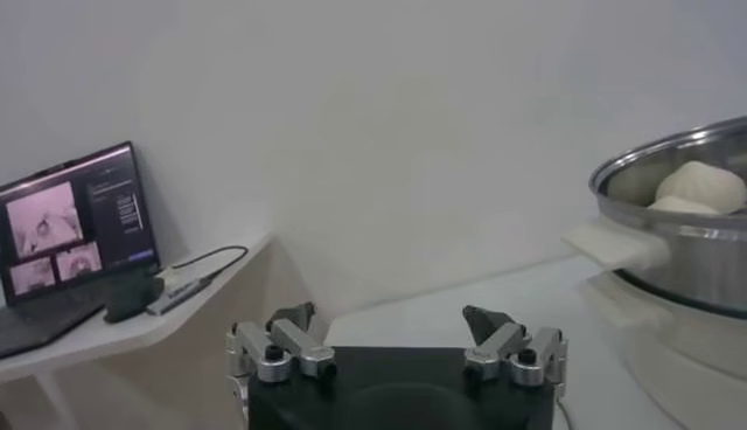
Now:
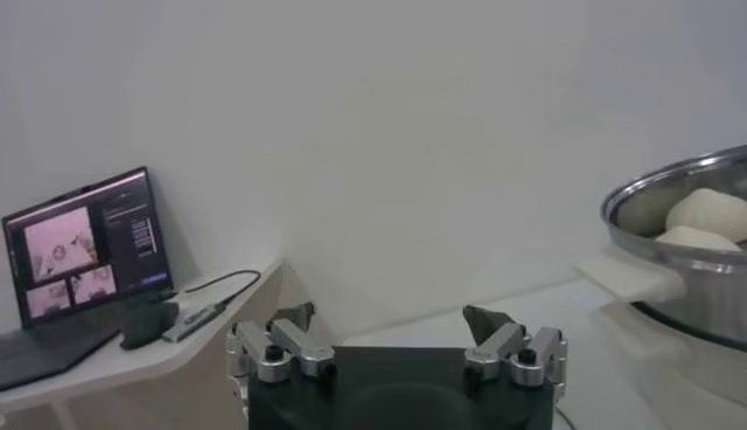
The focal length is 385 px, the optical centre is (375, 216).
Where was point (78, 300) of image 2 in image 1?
[64, 277]
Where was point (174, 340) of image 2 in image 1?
[158, 313]
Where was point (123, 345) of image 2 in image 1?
[106, 318]
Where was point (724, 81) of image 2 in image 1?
[719, 57]
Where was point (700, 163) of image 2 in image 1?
[692, 136]
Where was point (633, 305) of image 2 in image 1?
[616, 273]
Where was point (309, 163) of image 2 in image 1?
[298, 138]
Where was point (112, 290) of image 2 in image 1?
[98, 267]
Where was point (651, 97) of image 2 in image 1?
[646, 73]
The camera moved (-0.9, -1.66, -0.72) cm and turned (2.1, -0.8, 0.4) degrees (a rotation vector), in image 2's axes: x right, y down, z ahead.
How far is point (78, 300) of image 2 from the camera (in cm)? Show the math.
Match in image 1: (64, 277)
Lens distortion: small
Without the rotation = (64, 277) rotated by (-2.1, 0.8, -0.4) degrees = (71, 293)
Shift in x = 71 - 78 = -7 px, too small to triangulate
Depth ≈ 75.6 cm
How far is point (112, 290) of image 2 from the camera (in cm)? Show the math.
Match in image 1: (98, 267)
Lens distortion: small
Without the rotation = (98, 267) rotated by (-2.1, 0.8, -0.4) degrees = (105, 283)
Shift in x = 105 - 112 = -7 px, too small to triangulate
Depth ≈ 74.6 cm
